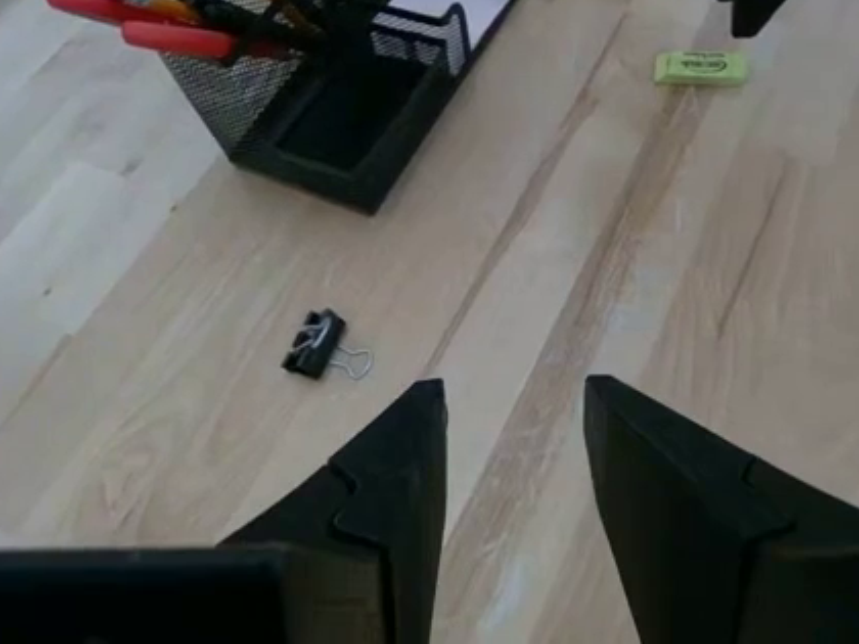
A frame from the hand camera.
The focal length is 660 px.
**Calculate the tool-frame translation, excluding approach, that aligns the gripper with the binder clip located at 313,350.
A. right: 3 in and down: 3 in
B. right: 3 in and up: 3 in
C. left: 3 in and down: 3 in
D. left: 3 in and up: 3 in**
C

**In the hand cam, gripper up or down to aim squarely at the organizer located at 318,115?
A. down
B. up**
B

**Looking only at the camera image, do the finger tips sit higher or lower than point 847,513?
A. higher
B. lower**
A

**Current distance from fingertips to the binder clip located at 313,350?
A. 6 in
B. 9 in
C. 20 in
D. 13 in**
B

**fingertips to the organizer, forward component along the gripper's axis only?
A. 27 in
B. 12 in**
B

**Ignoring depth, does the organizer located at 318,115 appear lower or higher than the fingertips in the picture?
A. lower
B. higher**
B

